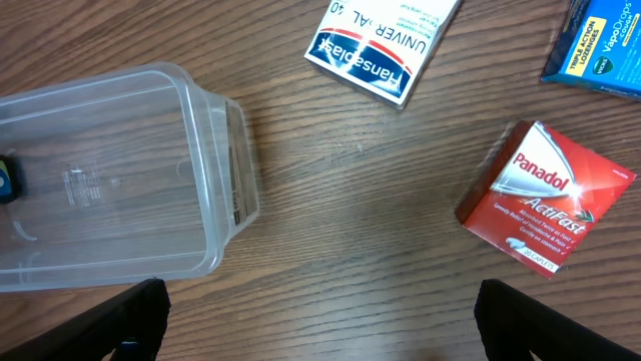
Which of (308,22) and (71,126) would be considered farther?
(71,126)

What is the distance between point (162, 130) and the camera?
0.306 m

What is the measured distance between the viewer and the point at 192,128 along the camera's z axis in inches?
7.43

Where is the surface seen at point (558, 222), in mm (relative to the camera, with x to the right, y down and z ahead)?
(162, 29, 217)

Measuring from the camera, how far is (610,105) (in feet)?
0.754

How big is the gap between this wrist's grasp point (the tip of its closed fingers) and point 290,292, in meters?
0.218

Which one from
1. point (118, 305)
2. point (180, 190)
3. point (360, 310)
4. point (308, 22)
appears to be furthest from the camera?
point (180, 190)

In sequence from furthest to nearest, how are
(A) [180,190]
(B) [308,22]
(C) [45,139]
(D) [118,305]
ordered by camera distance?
(C) [45,139]
(A) [180,190]
(B) [308,22]
(D) [118,305]

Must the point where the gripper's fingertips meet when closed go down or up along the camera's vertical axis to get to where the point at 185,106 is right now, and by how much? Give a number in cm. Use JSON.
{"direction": "up", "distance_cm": 7.7}

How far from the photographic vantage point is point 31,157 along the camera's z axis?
0.341m

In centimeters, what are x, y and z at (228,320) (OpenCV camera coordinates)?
(-8.7, 13.9, 31.8)

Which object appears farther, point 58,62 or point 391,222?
point 58,62

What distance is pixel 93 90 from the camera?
0.737 ft

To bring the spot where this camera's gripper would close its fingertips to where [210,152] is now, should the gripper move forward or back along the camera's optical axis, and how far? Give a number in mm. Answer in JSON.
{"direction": "forward", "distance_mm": 103}

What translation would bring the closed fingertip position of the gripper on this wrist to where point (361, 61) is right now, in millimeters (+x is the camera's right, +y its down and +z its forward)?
(30, -117, 131)

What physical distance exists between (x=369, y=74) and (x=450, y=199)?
0.390ft

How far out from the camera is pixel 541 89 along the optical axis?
0.237 meters

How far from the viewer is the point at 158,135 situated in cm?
30.7

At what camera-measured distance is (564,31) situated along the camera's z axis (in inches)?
8.78

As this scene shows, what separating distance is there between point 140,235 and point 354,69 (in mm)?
262

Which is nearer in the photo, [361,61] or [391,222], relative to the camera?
[361,61]

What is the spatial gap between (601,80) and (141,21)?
364 mm

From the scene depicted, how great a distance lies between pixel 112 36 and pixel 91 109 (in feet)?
0.250

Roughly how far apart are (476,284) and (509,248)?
0.054m

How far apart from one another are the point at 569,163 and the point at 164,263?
347mm

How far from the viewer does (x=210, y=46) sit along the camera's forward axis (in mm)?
287

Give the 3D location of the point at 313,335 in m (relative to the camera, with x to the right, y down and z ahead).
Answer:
(-0.003, 0.145, 0.301)
